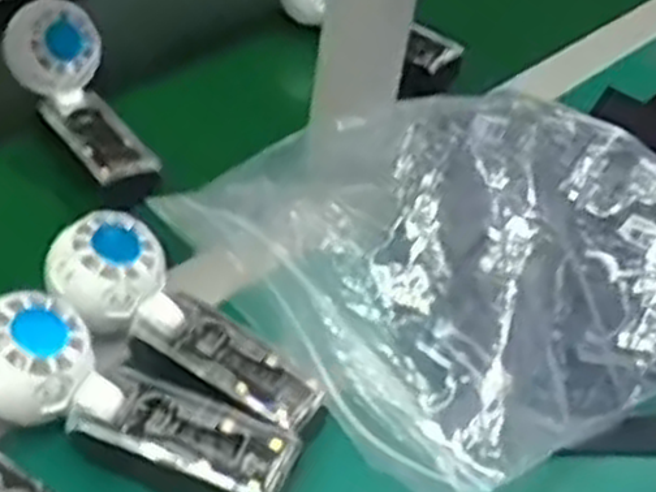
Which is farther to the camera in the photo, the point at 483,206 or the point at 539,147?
the point at 539,147

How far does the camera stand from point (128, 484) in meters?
0.491

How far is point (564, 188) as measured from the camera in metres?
0.640

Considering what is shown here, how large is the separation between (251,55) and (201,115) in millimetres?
87

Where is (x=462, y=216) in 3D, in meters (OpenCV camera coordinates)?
(0.074, -0.016, 0.577)

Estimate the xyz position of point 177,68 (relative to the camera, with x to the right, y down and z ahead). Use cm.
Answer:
(-14.7, -17.3, 100.1)

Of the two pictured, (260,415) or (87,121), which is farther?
(87,121)

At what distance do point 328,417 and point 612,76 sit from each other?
540mm

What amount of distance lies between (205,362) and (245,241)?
0.224 feet

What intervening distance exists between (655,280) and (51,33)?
0.417 m

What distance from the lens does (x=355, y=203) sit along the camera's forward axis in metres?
0.617

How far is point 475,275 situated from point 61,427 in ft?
0.802

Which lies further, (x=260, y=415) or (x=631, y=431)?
(x=631, y=431)

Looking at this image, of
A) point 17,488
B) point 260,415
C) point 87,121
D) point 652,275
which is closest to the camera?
point 17,488

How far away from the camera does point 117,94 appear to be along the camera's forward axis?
1036 mm

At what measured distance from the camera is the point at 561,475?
1.699ft

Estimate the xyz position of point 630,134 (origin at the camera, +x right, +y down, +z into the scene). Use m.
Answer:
(0.205, -0.075, 0.721)

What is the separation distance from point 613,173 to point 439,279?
195mm

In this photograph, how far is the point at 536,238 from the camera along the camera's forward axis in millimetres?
574

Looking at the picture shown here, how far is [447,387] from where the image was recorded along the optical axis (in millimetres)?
479

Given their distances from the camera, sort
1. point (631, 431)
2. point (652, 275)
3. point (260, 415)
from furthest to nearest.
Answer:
point (652, 275)
point (631, 431)
point (260, 415)

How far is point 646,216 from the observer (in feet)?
2.160

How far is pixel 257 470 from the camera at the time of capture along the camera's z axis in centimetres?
48.8
